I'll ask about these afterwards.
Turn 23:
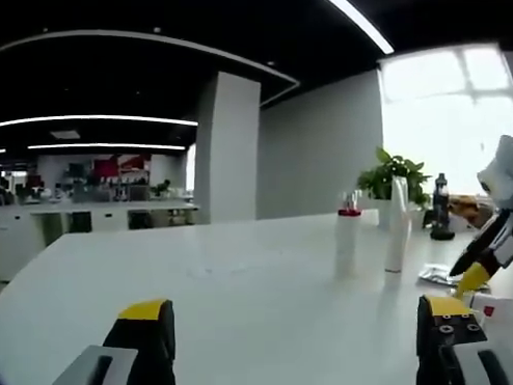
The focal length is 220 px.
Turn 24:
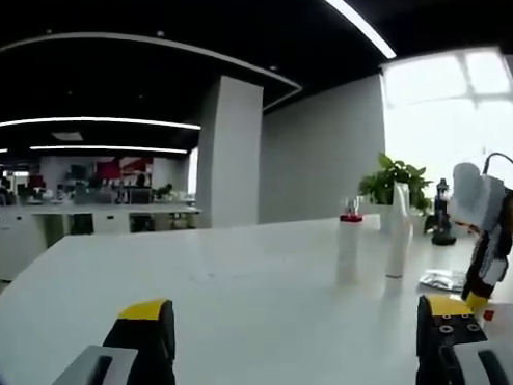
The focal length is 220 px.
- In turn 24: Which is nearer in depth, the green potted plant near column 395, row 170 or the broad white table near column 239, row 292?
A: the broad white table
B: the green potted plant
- A
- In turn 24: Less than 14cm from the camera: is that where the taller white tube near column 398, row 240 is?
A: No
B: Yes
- A
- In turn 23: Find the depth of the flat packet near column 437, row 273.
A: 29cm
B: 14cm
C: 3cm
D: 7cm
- A
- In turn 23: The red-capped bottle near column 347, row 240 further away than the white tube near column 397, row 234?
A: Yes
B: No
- A
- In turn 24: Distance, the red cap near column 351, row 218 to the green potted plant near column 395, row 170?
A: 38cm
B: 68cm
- B
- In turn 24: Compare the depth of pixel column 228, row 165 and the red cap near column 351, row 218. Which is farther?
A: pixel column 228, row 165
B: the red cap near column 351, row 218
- A
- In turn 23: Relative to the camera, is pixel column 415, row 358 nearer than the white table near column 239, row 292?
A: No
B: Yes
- B
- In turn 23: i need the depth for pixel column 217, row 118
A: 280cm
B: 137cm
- A
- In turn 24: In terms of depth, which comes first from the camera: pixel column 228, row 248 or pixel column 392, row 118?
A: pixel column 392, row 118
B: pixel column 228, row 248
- B
